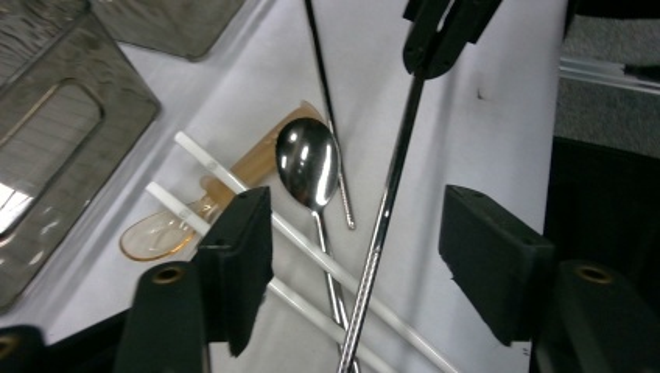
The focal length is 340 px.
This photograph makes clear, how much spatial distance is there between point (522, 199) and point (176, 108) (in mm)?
223

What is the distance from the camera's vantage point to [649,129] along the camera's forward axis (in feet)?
3.10

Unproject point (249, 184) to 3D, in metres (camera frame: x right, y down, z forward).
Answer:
(-0.046, -0.001, 0.196)

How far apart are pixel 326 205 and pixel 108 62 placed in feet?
0.46

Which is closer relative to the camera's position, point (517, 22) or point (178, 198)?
point (178, 198)

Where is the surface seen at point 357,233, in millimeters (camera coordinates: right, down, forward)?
(15, 25, 182)

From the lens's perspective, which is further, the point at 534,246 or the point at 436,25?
the point at 436,25

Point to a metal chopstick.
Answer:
[389, 193]

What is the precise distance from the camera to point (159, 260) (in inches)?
7.18

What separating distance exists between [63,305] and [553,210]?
1.073 feet

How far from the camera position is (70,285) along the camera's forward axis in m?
0.18

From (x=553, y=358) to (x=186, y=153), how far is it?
0.21m

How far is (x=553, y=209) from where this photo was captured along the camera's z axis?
261mm

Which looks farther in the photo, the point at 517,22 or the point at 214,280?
the point at 517,22

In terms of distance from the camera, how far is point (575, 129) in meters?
0.96

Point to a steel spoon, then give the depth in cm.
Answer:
(308,163), 18.2 cm

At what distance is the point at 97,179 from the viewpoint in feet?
0.65

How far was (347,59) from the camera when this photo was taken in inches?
9.43

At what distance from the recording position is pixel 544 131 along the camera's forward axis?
20.2 cm
